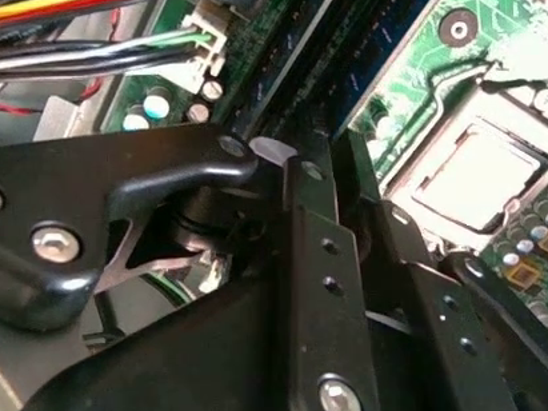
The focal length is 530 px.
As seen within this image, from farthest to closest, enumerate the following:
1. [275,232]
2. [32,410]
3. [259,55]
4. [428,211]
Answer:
[428,211], [259,55], [275,232], [32,410]

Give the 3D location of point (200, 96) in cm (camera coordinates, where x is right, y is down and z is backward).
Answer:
(-2.2, -3.3, -16.0)

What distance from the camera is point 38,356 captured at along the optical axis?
0.228 feet

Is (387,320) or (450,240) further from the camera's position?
(450,240)

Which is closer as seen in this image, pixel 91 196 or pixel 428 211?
pixel 91 196

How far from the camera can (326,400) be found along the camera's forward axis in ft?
0.218

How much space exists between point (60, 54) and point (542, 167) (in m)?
0.154

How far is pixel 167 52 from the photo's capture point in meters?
0.127

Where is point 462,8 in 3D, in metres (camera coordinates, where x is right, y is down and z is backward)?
(0.056, -0.058, -0.152)

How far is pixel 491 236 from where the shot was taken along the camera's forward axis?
19.5 cm

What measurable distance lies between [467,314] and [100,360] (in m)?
0.064

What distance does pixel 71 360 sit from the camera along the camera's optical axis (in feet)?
0.233

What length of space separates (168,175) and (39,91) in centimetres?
11.0

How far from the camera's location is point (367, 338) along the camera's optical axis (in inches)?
3.13

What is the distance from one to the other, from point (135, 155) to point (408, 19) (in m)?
0.079

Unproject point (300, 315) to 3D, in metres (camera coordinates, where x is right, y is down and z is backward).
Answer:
(0.004, 0.016, -0.077)

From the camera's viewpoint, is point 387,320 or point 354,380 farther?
point 387,320

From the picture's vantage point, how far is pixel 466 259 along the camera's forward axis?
0.125m

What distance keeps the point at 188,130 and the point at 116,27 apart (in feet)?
0.181

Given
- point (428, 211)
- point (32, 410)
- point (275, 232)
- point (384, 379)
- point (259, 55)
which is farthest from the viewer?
point (428, 211)

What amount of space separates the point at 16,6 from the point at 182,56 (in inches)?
1.54

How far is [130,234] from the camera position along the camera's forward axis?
96 mm

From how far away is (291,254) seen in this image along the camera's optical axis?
0.301 ft
